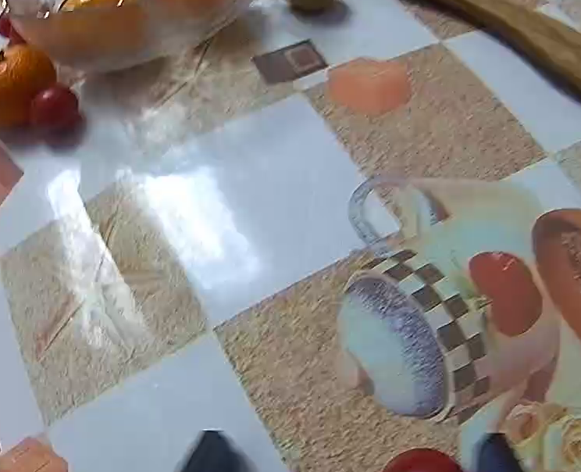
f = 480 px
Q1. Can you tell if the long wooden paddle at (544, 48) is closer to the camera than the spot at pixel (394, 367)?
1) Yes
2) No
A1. 2)

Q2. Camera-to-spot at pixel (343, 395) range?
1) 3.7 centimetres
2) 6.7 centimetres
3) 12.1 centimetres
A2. 3)

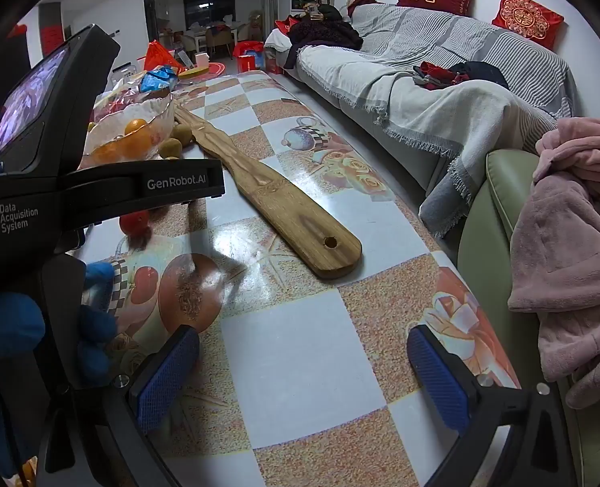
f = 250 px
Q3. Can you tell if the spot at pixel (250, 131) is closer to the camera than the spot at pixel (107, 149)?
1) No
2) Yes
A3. 1)

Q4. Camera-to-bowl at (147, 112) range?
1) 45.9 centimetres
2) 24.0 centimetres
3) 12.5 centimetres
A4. 2)

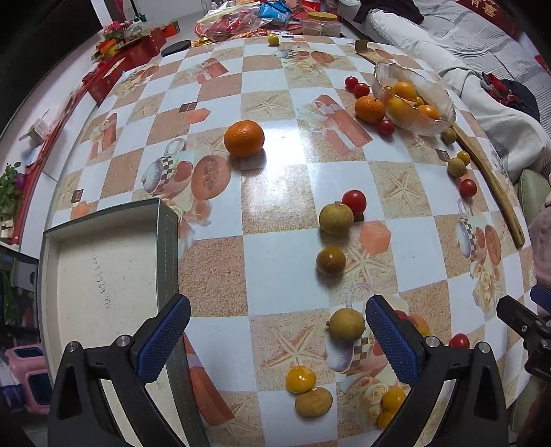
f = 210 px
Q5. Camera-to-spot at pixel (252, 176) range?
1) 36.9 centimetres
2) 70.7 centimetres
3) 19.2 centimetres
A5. 3)

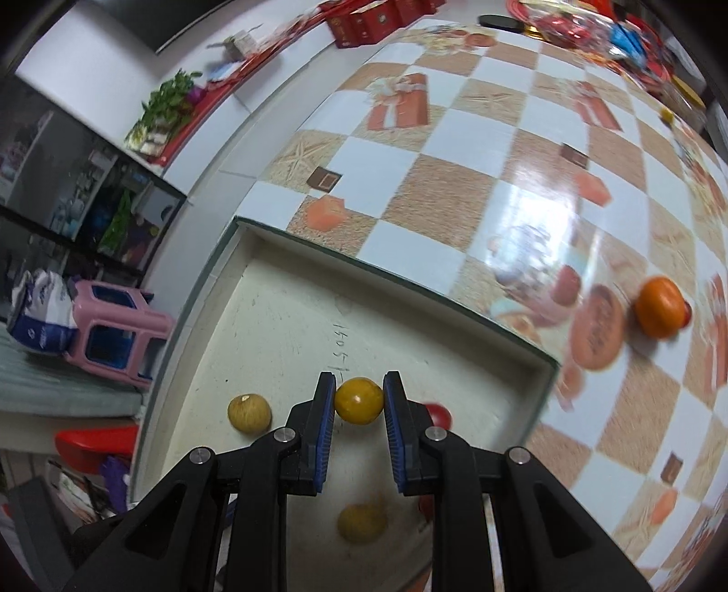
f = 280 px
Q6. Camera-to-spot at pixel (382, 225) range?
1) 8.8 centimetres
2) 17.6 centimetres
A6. 2)

